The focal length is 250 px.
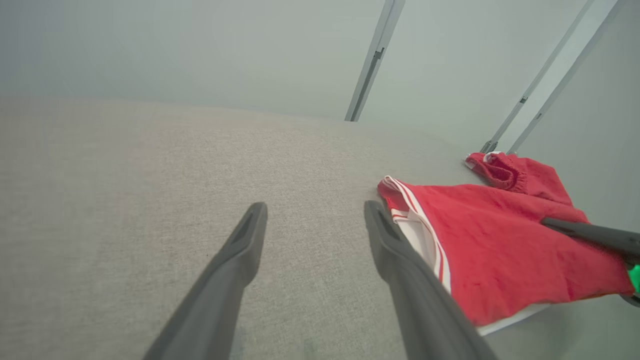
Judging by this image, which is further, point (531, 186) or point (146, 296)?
point (531, 186)

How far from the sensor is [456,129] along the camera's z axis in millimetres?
1132

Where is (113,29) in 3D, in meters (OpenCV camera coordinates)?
(-0.417, -0.292, 0.482)

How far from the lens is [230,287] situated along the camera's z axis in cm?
7.1

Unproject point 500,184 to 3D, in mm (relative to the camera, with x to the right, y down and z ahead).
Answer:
(315, 20, 420)

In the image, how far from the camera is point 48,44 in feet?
1.498

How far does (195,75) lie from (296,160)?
45.5 centimetres

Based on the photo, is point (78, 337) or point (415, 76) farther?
point (415, 76)

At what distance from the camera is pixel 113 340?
131mm

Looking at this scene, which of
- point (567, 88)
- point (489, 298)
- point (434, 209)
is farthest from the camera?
point (567, 88)

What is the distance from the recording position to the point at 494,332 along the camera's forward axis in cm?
21.6

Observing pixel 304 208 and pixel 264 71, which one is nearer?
pixel 304 208

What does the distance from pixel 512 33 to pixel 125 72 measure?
1.270 metres

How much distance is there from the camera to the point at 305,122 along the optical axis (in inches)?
17.13

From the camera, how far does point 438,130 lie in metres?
1.097

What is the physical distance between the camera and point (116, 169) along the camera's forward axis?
0.226 metres

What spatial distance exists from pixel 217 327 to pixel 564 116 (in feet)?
5.048

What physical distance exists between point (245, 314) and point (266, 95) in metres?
0.645

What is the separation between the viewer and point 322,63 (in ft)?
2.371

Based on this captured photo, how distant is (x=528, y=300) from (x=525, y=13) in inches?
44.48

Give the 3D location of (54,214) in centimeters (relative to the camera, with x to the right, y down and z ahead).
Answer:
(-19.6, 3.1, 17.4)

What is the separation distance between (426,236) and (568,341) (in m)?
0.213

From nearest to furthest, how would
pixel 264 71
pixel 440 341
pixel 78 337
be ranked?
pixel 440 341 < pixel 78 337 < pixel 264 71
